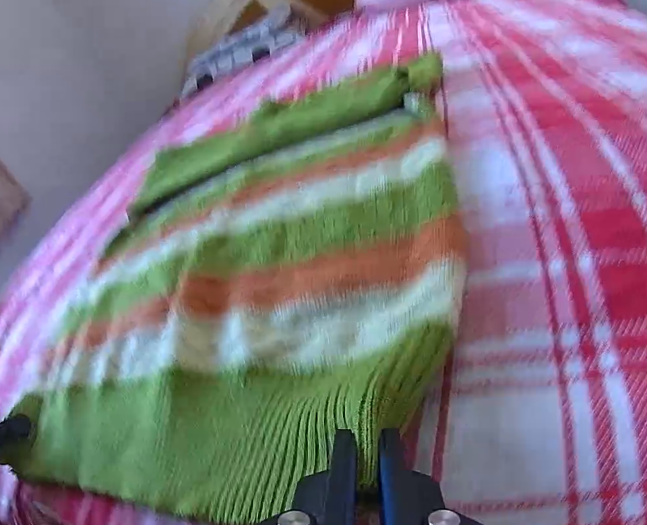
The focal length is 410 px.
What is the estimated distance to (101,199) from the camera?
84.1 cm

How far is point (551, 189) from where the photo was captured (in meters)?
0.198

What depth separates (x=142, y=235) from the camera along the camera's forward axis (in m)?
0.438

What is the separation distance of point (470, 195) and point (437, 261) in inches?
2.46

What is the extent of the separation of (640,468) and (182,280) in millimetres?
288

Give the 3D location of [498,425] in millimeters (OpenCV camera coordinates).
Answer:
(63, 58, 127)

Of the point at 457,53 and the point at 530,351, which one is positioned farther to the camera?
the point at 457,53

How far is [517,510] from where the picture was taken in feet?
0.332

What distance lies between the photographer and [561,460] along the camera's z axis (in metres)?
0.106

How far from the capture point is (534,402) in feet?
0.417

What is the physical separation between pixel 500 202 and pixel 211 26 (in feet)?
7.047

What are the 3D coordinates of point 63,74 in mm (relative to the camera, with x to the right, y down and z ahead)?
(-1506, -1160, 1810)

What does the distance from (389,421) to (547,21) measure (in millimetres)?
731

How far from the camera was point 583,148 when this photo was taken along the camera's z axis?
20.9 centimetres

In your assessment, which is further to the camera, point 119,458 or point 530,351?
point 119,458

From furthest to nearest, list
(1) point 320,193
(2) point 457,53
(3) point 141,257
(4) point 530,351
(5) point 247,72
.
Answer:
(5) point 247,72 → (2) point 457,53 → (3) point 141,257 → (1) point 320,193 → (4) point 530,351

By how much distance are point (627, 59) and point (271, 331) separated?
1.558 ft

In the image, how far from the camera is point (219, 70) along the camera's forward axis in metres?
1.625

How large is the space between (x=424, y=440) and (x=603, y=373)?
0.074 m

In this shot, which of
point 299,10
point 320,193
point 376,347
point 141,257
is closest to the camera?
point 376,347

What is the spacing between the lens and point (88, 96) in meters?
1.963

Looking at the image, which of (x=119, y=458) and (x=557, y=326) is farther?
(x=119, y=458)

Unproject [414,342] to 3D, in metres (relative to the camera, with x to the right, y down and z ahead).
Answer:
(0.036, 0.031, 0.155)
